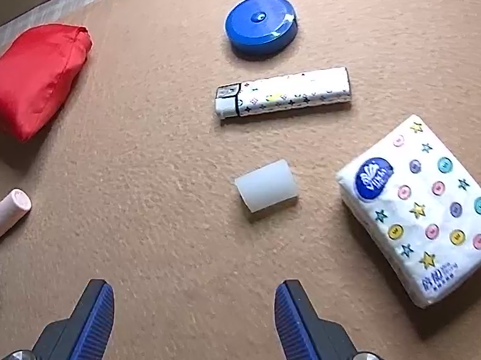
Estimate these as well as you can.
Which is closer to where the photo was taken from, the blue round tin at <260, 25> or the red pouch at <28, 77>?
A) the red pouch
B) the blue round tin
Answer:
B
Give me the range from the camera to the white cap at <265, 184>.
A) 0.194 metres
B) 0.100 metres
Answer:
A
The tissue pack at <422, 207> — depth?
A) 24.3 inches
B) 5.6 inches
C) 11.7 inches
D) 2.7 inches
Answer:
B
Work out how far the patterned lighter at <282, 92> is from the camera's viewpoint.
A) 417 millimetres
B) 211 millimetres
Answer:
B
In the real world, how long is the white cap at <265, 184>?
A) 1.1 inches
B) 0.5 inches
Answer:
A
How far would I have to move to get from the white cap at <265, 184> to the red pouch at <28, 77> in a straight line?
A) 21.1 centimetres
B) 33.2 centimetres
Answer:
A
